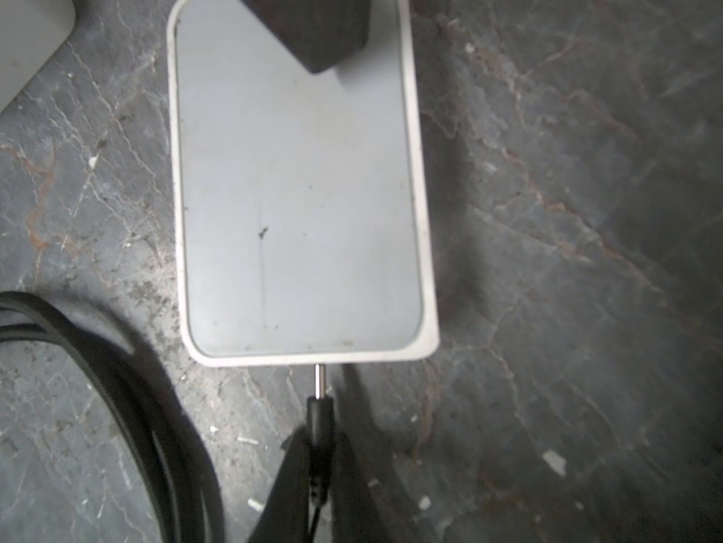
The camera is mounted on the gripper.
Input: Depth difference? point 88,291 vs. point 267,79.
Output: Roughly 25 millimeters.
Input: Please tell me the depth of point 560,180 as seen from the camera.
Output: That's 97 millimeters.
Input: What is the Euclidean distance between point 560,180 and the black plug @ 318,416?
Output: About 95 millimeters.
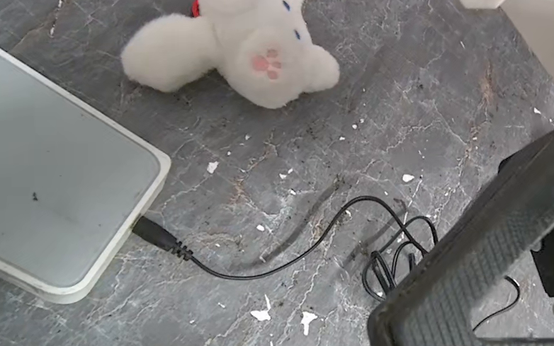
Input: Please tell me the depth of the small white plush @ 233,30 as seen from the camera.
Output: That's 255 millimeters.
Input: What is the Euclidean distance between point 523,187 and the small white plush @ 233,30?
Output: About 193 millimeters.
